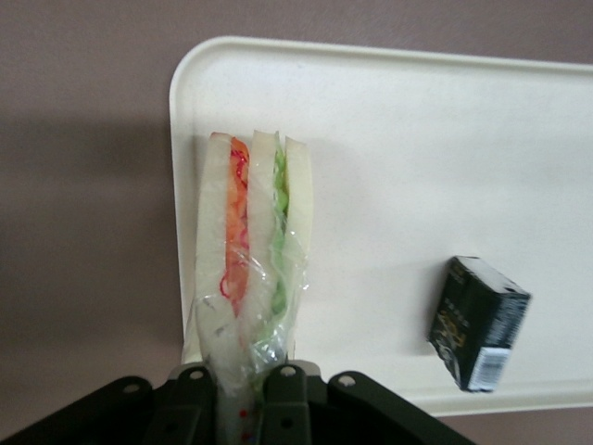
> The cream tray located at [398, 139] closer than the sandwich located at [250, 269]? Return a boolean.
False
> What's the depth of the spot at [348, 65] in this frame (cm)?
21.1 centimeters.
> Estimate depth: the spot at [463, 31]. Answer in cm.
21.3 centimeters.
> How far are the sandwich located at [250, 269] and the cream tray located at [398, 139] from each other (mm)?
144 millimeters.
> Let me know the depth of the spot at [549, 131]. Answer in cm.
23.8 centimeters.
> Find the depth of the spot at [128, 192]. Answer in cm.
22.2 centimeters.
